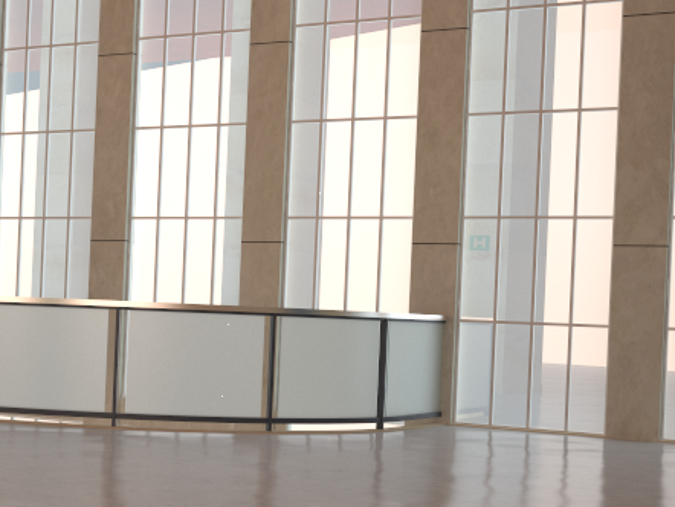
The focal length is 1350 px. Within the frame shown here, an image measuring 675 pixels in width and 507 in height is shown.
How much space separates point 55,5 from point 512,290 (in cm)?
1085

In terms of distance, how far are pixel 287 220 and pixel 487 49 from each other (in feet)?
14.7

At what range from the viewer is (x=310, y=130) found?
23.6 metres

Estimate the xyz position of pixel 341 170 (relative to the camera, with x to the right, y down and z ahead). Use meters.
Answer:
(0.05, -1.42, 23.32)

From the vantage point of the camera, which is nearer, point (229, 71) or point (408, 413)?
point (408, 413)

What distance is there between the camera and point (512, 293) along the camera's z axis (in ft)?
71.6

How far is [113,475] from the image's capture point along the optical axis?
43.1 feet

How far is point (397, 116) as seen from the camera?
75.1 ft

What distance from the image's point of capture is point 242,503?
11653mm

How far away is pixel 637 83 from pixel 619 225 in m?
2.16

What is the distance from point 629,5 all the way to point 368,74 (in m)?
4.47

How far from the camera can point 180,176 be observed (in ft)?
81.2

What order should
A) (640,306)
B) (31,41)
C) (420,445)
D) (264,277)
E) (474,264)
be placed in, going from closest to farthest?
(420,445), (640,306), (474,264), (264,277), (31,41)

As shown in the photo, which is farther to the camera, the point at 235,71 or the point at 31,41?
the point at 31,41

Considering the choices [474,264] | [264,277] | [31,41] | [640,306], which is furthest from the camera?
[31,41]

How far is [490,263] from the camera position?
2203 cm

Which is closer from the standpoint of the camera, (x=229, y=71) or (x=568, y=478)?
(x=568, y=478)

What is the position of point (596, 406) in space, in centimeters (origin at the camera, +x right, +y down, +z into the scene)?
(398, 238, 2112)

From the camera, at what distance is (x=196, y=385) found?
734 inches

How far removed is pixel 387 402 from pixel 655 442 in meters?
4.07

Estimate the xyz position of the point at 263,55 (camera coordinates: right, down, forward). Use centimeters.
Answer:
(-132, -347, 2396)

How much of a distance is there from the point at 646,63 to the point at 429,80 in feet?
11.5

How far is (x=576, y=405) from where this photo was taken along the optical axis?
69.8 ft
